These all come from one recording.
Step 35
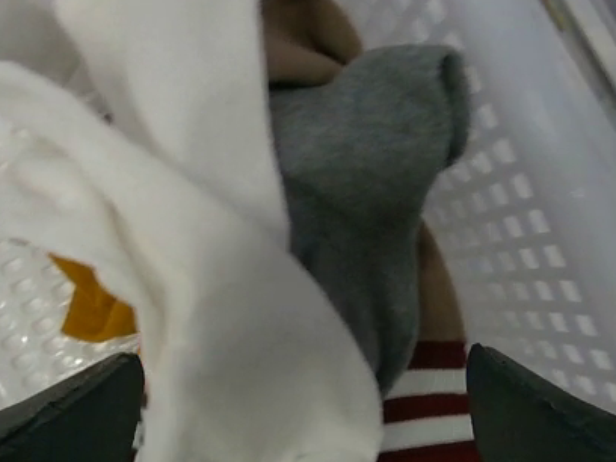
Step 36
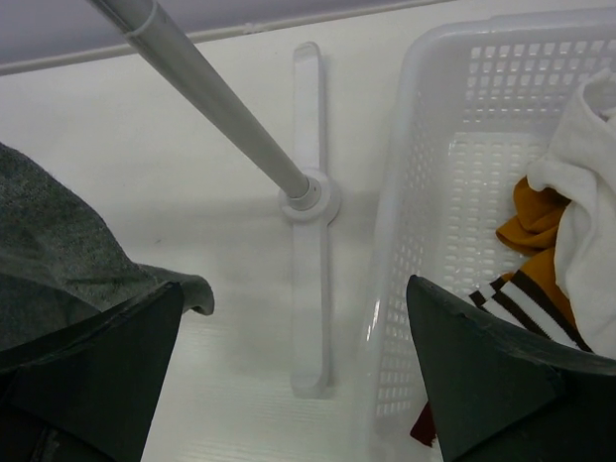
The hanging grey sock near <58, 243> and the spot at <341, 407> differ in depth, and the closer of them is the hanging grey sock near <58, 243>.
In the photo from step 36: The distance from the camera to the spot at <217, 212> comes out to 17.3 inches.
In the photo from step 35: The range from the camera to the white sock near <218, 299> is 6.6 inches.
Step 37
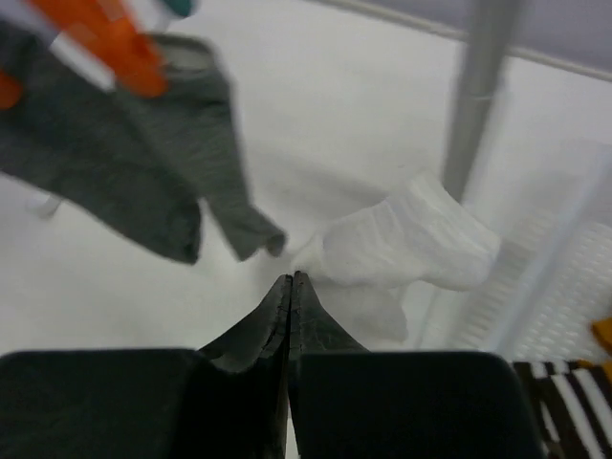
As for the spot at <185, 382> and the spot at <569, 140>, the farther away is the spot at <569, 140>.
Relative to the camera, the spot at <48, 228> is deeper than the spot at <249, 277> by 3.5 inches.
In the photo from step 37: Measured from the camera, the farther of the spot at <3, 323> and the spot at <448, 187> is the spot at <3, 323>.
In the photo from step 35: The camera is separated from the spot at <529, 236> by 6.7 inches.
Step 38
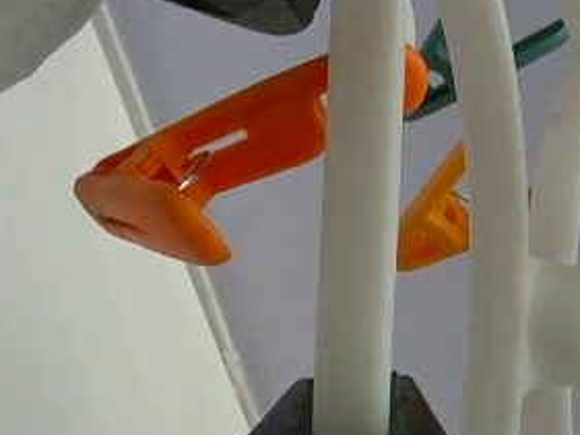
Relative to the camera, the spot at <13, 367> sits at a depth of 21.7 inches.
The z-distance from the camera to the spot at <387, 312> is 4.5 inches.
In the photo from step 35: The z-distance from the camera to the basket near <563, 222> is 6.0 inches.
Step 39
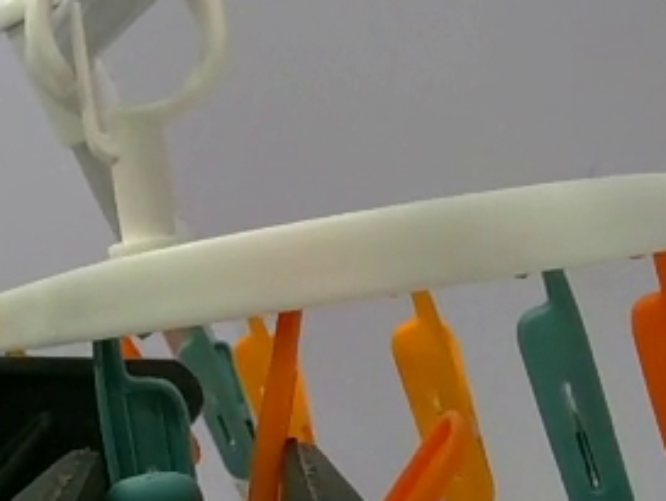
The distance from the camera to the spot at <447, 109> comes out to 21.7 inches.
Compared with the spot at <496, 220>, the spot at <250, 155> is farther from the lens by 21.0 inches.
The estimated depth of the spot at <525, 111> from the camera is 20.5 inches.
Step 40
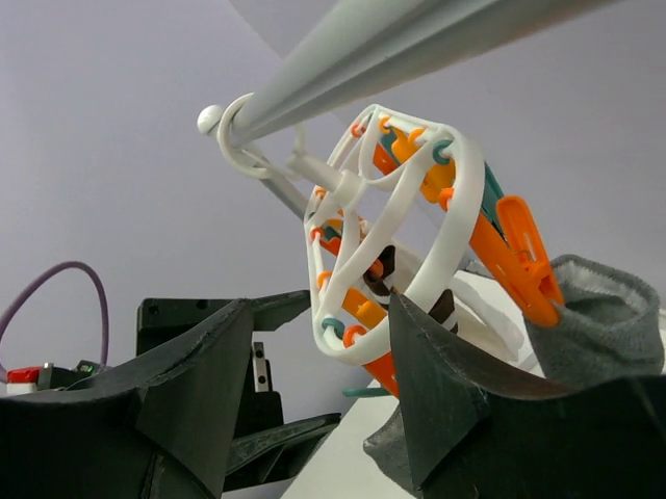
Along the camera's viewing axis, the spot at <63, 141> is 22.7 inches out.
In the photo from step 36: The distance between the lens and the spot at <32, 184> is 5.6 inches.
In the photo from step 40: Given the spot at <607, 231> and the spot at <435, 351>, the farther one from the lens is the spot at <607, 231>.
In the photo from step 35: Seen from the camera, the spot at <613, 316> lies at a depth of 5.9 inches.
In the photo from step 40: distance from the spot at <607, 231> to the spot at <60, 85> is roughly 29.2 inches
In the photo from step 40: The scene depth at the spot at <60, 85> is 22.2 inches.
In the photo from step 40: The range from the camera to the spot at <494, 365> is 3.3 inches.
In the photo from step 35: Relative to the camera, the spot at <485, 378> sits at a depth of 5.2 inches.
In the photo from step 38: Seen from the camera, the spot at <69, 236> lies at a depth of 24.5 inches.
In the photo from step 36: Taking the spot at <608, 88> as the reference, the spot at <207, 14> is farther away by 8.6 inches.
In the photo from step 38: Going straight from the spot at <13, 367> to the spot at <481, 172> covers 18.6 inches.
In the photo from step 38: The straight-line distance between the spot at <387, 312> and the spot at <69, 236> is 21.2 inches.
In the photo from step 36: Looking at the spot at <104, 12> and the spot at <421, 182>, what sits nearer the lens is the spot at <104, 12>.
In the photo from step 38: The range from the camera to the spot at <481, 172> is 5.8 inches.
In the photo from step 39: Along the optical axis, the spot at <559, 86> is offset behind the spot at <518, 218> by 14.8 inches.
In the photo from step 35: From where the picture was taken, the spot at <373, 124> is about 6.8 inches away.
